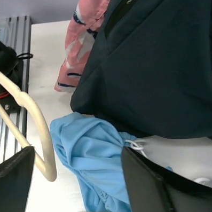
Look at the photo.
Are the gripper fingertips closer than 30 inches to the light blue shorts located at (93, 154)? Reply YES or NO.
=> YES
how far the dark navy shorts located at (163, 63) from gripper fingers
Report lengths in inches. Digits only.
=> 8.9
